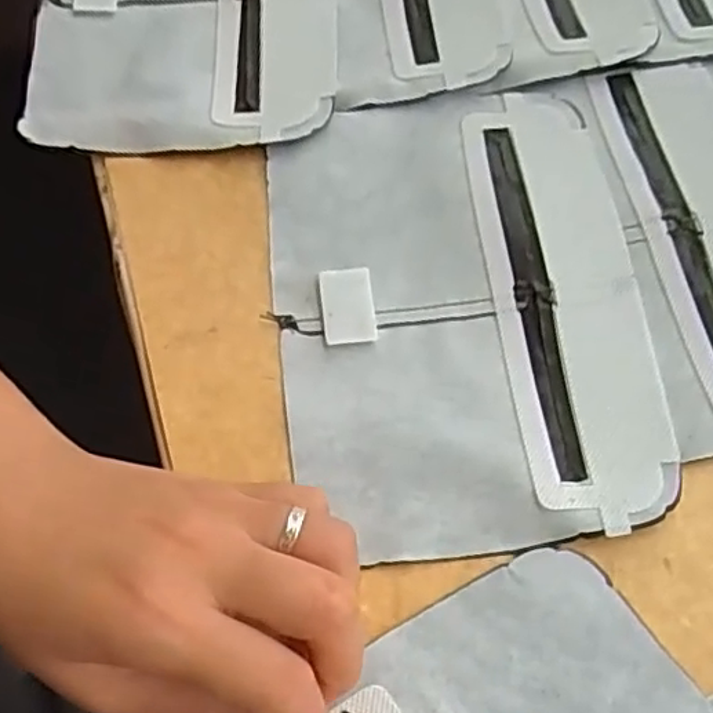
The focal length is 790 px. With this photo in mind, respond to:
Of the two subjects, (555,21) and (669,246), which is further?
(555,21)

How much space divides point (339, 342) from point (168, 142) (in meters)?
0.11

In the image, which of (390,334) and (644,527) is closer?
(644,527)

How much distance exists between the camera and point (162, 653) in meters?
0.19

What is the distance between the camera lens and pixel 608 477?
254mm

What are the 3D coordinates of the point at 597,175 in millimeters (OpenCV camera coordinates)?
(94, -68, 316)

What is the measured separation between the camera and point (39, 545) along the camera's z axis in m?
0.21

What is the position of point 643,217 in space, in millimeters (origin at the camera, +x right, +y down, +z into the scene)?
(109, -51, 306)

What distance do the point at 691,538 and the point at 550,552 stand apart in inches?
1.88

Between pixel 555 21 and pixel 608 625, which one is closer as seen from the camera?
pixel 608 625

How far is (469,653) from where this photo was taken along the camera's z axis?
232 millimetres

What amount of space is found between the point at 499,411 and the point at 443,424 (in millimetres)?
21

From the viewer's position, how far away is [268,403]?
27.6cm

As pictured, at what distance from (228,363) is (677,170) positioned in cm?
19.2

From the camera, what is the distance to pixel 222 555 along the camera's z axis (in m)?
0.20

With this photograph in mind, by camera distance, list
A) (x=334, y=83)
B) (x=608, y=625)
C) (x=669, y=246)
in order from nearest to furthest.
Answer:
(x=608, y=625)
(x=669, y=246)
(x=334, y=83)

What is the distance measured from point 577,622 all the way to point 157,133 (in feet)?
0.80

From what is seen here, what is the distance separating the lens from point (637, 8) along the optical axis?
1.179 ft

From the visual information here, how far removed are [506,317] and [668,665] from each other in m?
0.13

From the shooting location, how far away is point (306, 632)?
0.644 feet

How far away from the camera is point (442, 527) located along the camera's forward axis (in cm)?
25.2

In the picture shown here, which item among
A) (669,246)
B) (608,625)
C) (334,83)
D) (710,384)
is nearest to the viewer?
(608,625)

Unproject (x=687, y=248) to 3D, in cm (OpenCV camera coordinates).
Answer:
(12.5, -3.9, 30.0)
